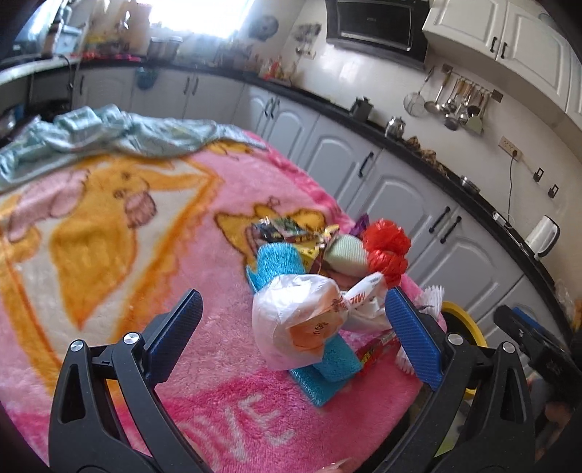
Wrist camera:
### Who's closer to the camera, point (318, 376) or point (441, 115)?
Point (318, 376) is nearer the lens.

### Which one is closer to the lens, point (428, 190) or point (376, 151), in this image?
It looks like point (428, 190) is nearer.

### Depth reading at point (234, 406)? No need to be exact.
Point (234, 406) sits about 133 millimeters away.

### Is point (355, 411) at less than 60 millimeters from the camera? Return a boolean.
False

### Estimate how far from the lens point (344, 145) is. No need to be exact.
It's 986 millimeters away.

